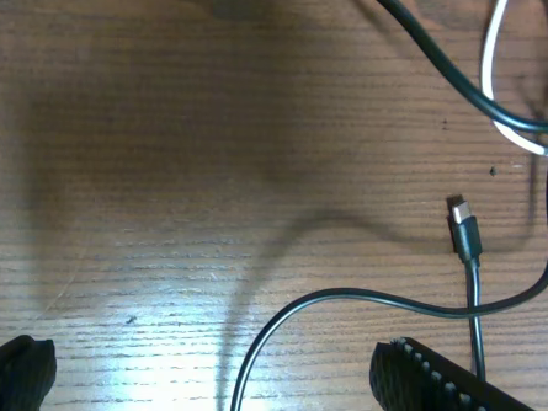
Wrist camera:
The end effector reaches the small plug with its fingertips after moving 100 mm right, 1 mm up and 71 mm forward.
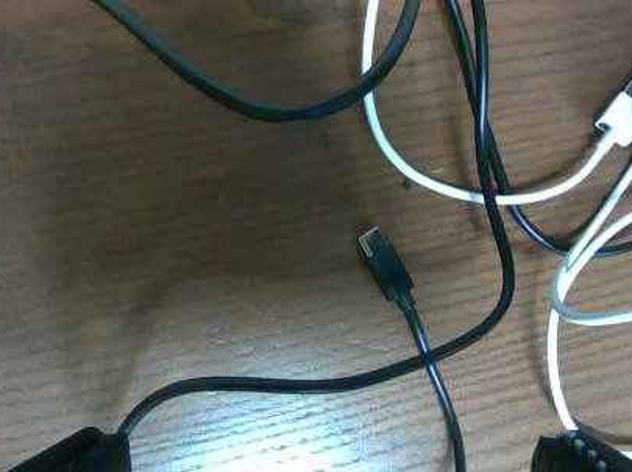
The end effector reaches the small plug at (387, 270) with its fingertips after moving 17 mm right, 5 mm up and 74 mm forward.
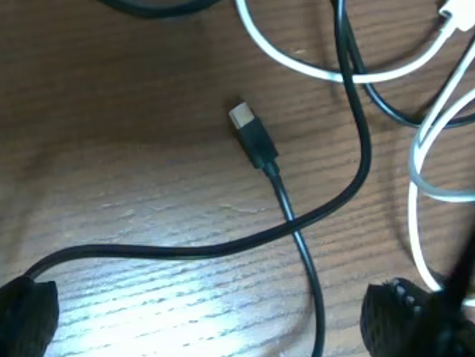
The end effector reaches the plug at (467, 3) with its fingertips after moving 101 mm right, 43 mm up and 115 mm forward.
